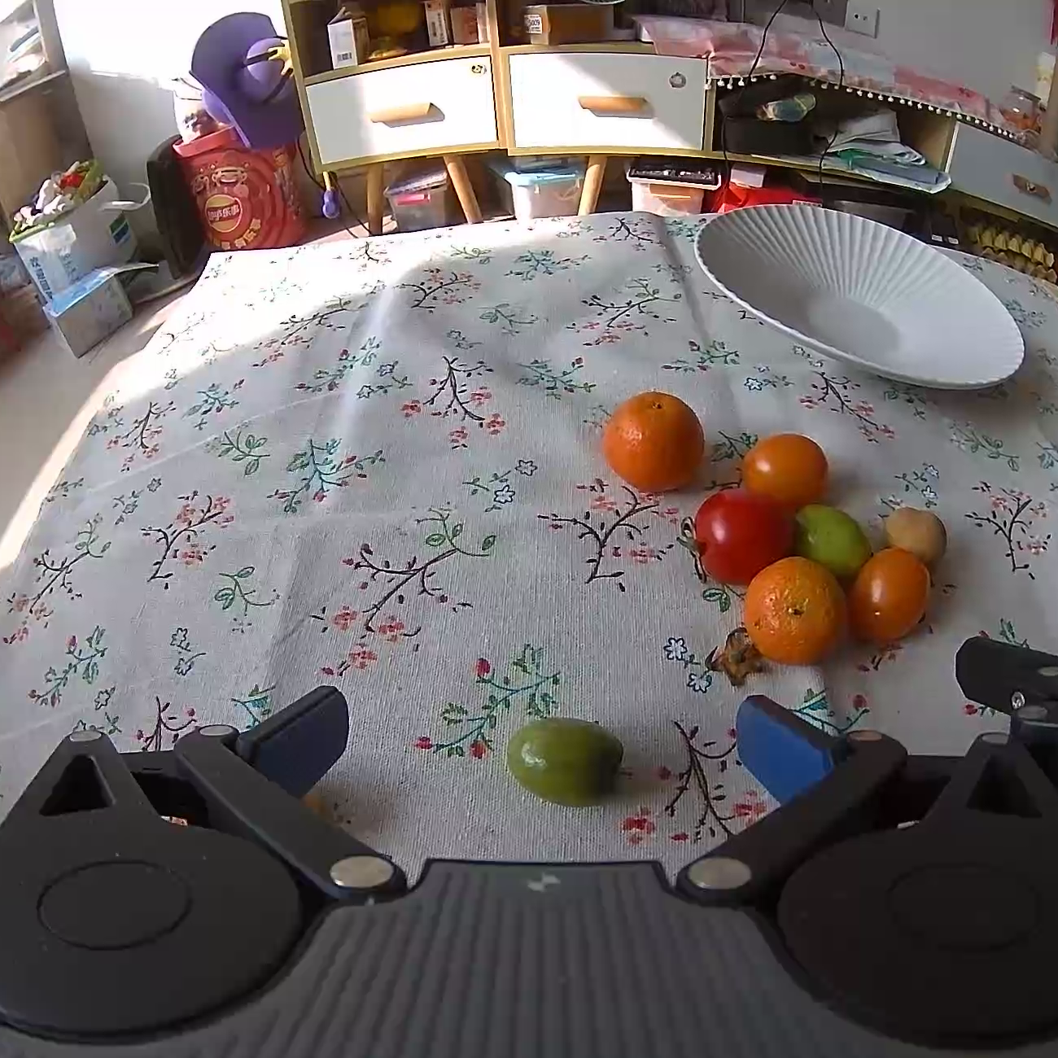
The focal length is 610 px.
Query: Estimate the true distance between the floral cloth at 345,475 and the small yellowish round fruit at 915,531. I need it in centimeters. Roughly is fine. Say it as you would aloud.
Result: twenty-five centimetres
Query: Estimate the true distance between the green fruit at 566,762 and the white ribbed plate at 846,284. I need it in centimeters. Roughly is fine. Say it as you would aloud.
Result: thirty-six centimetres
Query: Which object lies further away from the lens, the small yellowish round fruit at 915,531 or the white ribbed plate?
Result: the white ribbed plate
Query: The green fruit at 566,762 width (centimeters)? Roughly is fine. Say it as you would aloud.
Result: three centimetres
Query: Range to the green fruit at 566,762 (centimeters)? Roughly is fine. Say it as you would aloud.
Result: seventeen centimetres
